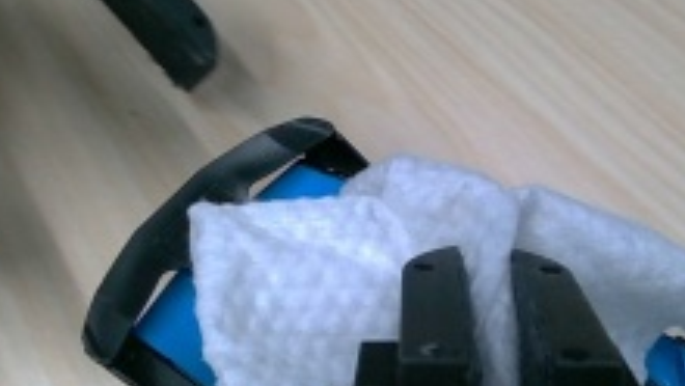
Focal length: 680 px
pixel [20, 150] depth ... 8 in.
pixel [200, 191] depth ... 6 in.
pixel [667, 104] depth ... 7 in.
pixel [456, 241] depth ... 4 in.
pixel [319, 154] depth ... 6 in.
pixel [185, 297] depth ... 5 in.
